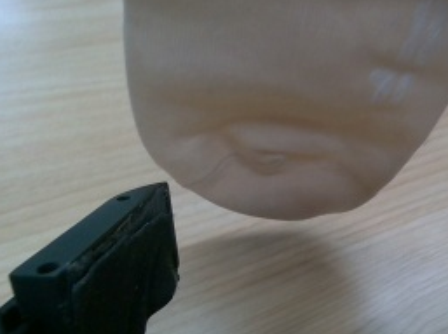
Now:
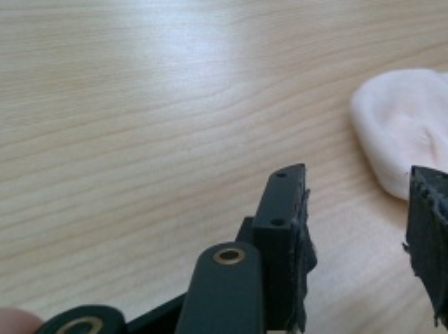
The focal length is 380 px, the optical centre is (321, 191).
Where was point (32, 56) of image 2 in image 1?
[75, 126]
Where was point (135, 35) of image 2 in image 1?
hidden
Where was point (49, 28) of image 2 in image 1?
[92, 102]
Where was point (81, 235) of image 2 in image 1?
hidden
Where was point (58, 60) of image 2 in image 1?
[95, 128]
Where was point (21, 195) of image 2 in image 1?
hidden
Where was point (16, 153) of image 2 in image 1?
[51, 209]
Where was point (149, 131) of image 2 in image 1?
hidden
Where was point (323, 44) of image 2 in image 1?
hidden
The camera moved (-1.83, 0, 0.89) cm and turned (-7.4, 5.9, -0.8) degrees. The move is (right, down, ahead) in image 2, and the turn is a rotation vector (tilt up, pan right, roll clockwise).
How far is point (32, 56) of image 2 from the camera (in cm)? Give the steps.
In image 1: (75, 126)
Lens distortion: small
Without the rotation = (75, 126) rotated by (7.4, -5.9, 0.8) degrees = (7, 62)
Shift in x = 7 - 32 = -25 px
Pixels from centre = 7 - 321 = -314 px
Depth = (focal length × move right - pixels from centre × move ahead) / shift = (380 × (-1.83) - (-314) × 0.89) / (-25) = (-695.4 - (-279.46)) / (-25) = -415.94 / (-25) = 16.6 cm
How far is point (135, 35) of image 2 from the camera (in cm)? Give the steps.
In image 1: hidden, so can't triangulate
Depth by eye ≈ 18.2 cm
